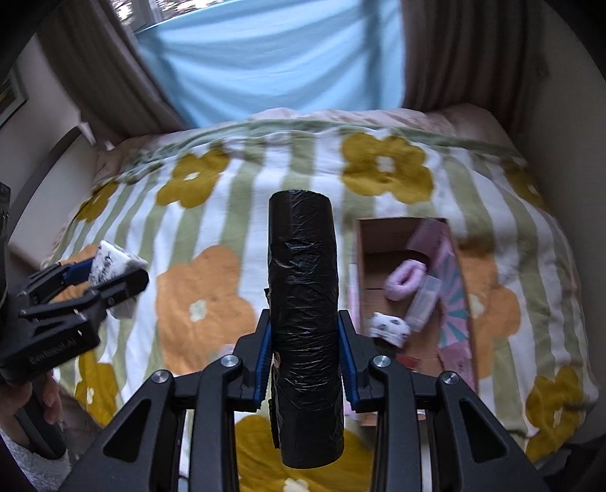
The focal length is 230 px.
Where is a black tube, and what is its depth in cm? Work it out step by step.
Position in the image: (302, 255)
Endpoints: (271, 330), (337, 327)
Apparent size = √((337 - 271)² + (330 - 327)²) = 66 px
Actual size ≈ 3.1 cm
Distance from the camera = focal length × actual size / apparent size = 230 × 3.1 / 66 = 10.8 cm
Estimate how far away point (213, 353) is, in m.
0.388
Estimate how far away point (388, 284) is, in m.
0.379
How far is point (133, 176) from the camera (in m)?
0.694
